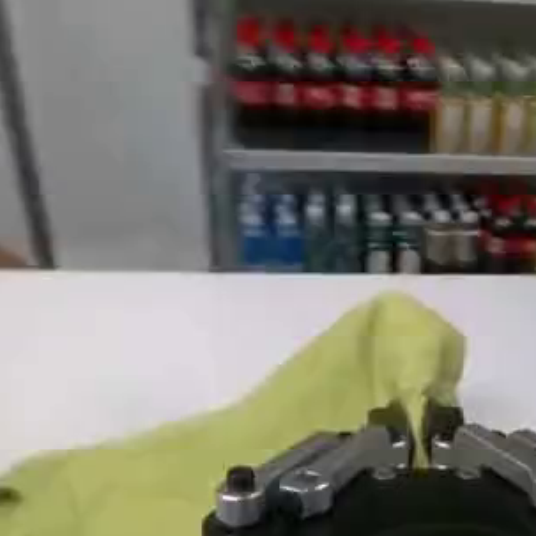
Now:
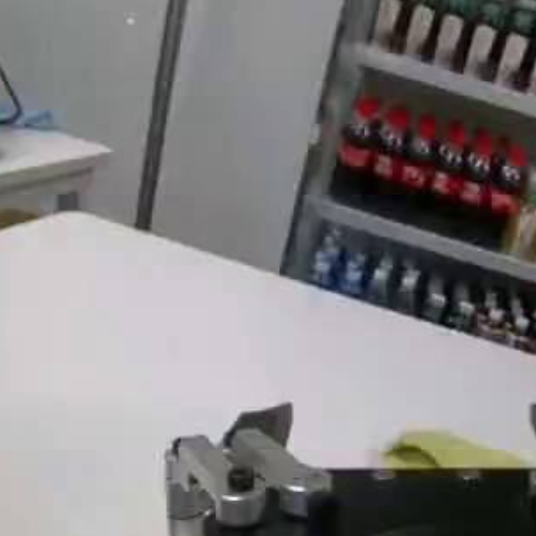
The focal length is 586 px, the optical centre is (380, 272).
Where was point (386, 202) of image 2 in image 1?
[297, 132]
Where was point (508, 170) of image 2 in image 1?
[418, 64]
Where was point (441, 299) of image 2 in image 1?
[383, 217]
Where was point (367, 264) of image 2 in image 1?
[296, 203]
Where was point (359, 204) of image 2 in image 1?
[270, 142]
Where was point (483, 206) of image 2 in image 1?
[401, 109]
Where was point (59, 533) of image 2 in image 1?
out of view
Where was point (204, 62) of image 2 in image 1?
[42, 23]
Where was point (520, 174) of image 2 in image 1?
[432, 64]
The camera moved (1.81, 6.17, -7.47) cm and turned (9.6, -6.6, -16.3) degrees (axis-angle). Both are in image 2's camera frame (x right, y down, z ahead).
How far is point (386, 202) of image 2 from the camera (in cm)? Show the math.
Match in image 1: (297, 132)
Lens distortion: small
Corrected for the turn = (297, 132) rotated by (-9.6, 6.6, 16.3) degrees = (393, 225)
Parallax in y = 225 − 202 = 23 px
Pixels from centre = 225 − 272 = -47 px
Depth = (focal length × move down − pixels from centre × move ahead) ÷ parallax = (586 × 6.17 − (-47) × (-7.47)) ÷ 23 = (3615.62 − 351.09) ÷ 23 = 3264.53 ÷ 23 = 141.9 cm
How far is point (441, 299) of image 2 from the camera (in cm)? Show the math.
Match in image 1: (383, 217)
Lens distortion: small
Corrected for the turn = (383, 217) rotated by (-9.6, 6.6, 16.3) degrees = (452, 327)
Parallax in y = 327 − 299 = 28 px
Pixels from centre = 327 − 272 = 55 px
Depth = (focal length × move down − pixels from centre × move ahead) ÷ parallax = (586 × 6.17 − 55 × (-7.47)) ÷ 28 = (3615.62 − (-410.85)) ÷ 28 = 4026.47 ÷ 28 = 143.8 cm
